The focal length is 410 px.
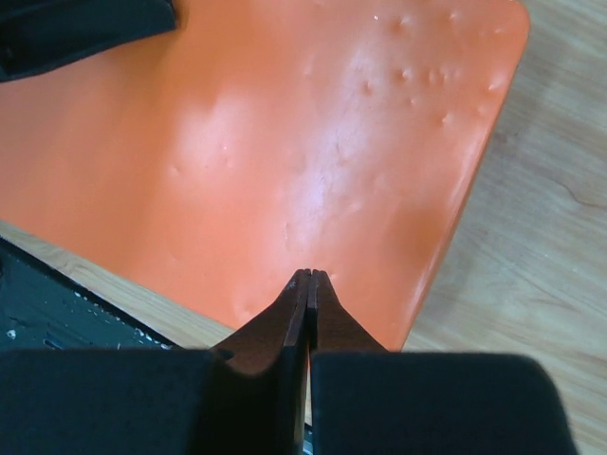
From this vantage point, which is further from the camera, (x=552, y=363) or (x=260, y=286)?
(x=552, y=363)

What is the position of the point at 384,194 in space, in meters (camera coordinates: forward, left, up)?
(0.194, -0.039, 0.016)

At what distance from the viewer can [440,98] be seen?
0.573 ft

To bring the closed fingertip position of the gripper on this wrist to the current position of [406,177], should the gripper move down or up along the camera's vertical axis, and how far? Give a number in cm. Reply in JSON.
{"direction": "up", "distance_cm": 4.2}

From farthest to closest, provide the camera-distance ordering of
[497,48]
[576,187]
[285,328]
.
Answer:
1. [576,187]
2. [497,48]
3. [285,328]

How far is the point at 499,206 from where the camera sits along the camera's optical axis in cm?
24.6

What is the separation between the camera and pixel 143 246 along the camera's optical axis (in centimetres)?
25.1

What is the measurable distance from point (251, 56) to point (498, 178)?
160 millimetres

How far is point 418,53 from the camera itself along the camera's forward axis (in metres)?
0.174

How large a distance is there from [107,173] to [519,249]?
0.256m

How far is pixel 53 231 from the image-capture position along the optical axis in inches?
10.80

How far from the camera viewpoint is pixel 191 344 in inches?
13.82

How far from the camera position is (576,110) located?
22.1 cm

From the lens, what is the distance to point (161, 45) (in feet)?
0.716

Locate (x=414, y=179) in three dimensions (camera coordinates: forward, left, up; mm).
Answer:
(186, -52, 22)

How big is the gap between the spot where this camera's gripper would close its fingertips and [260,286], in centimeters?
8.5

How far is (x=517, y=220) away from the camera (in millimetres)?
245

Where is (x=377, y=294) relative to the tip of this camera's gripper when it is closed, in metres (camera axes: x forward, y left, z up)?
(0.058, -0.035, -0.016)

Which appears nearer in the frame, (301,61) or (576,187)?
(301,61)

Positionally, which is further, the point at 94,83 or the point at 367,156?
the point at 94,83

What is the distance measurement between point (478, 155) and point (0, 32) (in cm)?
20.9

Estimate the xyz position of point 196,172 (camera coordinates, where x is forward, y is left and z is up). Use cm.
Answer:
(22.8, 5.8, 3.0)

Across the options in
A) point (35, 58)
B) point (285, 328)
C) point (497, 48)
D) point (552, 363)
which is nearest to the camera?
point (285, 328)

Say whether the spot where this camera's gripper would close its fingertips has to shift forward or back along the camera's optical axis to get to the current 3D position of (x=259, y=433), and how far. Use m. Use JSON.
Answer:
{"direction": "back", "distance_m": 0.093}

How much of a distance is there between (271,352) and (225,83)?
0.170 m

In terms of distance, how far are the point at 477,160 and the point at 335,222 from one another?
7.3 centimetres

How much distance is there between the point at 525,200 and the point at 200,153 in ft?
0.636
